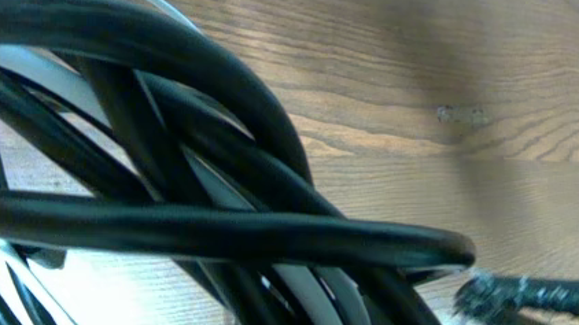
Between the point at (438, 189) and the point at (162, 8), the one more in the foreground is the point at (162, 8).
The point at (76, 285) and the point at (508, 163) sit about 446 mm from each other.
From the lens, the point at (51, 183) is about 279 mm away.
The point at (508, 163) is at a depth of 498 mm.
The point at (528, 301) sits 131 mm from the camera.
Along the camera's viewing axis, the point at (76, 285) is 293 mm out.
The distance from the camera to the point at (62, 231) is 67 mm.
